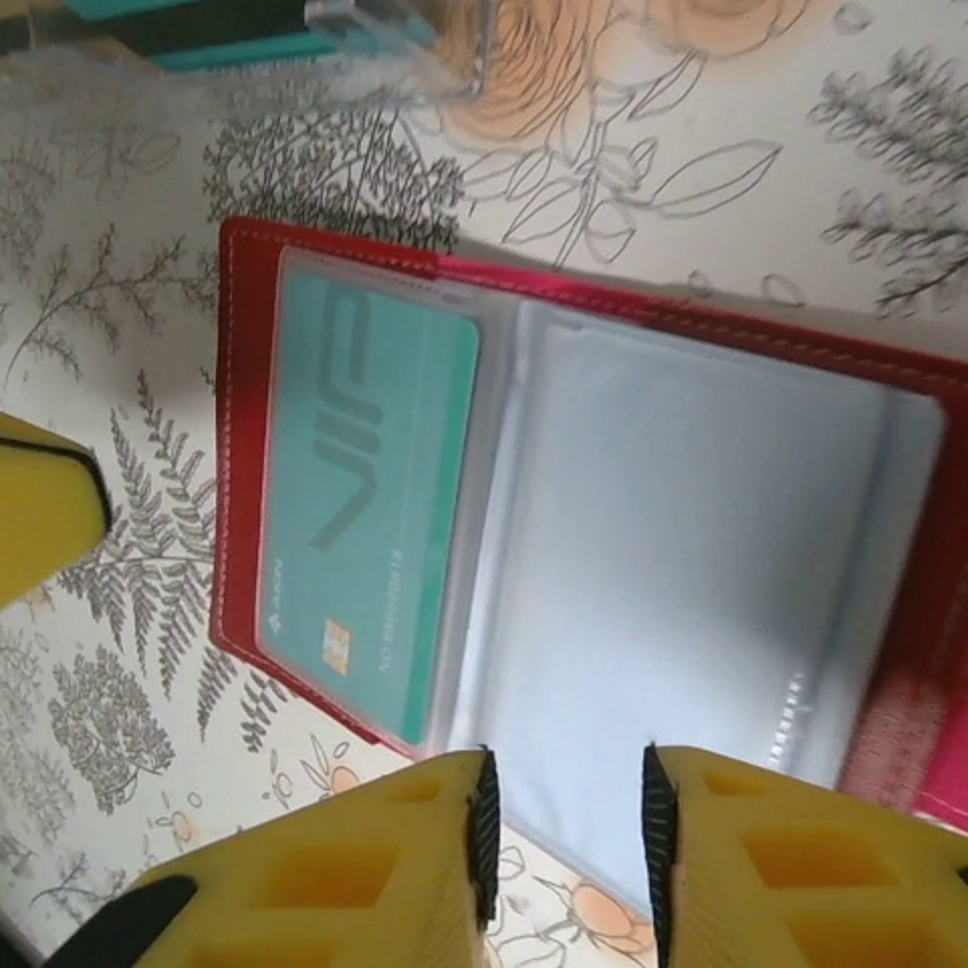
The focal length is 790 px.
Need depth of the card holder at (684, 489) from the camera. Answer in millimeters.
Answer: 119 mm
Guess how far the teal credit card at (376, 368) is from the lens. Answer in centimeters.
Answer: 15.1 cm
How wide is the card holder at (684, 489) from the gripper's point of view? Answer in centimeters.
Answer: 9.8 cm
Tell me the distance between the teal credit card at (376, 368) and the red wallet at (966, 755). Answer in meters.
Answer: 0.117 m
